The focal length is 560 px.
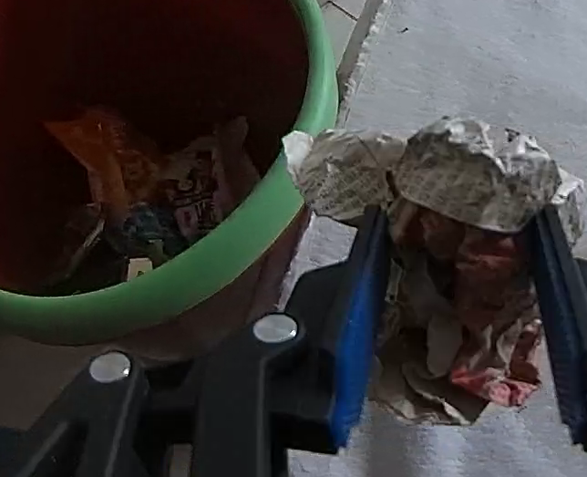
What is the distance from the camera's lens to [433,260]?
0.12m

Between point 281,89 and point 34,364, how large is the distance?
510 millimetres

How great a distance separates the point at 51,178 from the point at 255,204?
0.25m

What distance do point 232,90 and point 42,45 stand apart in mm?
143

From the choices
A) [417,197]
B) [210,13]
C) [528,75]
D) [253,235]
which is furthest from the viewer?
[210,13]

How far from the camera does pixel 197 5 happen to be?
0.33 meters

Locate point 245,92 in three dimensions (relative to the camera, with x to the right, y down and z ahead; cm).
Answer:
(-3.5, -9.8, 38.0)

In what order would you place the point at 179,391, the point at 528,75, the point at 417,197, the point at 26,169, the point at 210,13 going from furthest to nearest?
the point at 26,169, the point at 210,13, the point at 528,75, the point at 417,197, the point at 179,391

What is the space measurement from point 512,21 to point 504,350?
0.26 m

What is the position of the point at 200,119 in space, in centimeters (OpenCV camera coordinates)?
(-7.5, -9.0, 43.7)

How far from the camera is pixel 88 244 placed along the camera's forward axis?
37.6 cm

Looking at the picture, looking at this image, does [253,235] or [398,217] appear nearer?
[398,217]

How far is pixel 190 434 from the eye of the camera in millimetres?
83

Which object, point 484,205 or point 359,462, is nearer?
point 484,205

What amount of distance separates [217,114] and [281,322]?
35.7cm

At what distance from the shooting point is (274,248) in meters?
0.25

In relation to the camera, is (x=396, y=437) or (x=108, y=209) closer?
(x=396, y=437)

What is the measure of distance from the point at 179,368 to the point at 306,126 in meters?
0.15

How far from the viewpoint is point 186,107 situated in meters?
0.43

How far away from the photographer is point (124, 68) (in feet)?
1.29

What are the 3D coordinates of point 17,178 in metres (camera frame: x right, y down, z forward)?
(-0.199, -0.027, 0.367)

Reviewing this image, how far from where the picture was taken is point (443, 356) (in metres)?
0.12

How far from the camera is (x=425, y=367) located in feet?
0.39
